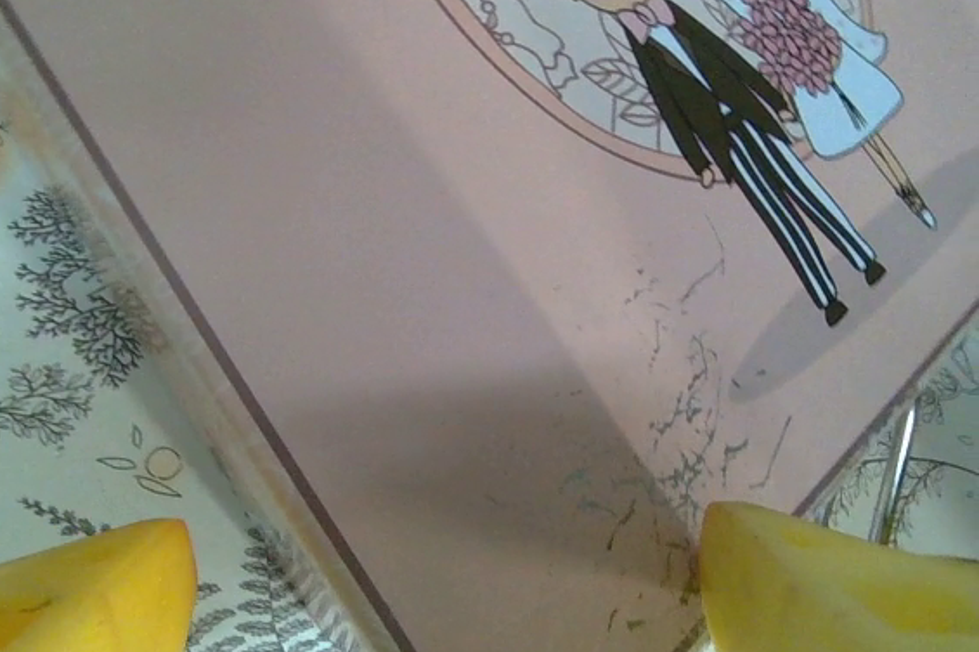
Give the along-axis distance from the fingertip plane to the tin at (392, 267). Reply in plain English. In the gripper's forward direction, the gap from the tips to the tin at (392, 267) measures 1.5 centimetres.
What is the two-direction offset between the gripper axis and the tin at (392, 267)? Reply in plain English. To line the gripper up with the tin at (392, 267) in its own frame, it should move 0.7 centimetres to the left and 3.6 centimetres up.
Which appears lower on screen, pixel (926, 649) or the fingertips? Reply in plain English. Pixel (926, 649) is lower in the photo.
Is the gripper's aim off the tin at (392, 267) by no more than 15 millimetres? no
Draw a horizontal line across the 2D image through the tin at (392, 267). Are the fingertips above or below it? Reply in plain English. In the 2D image, the fingertips are below the tin at (392, 267).
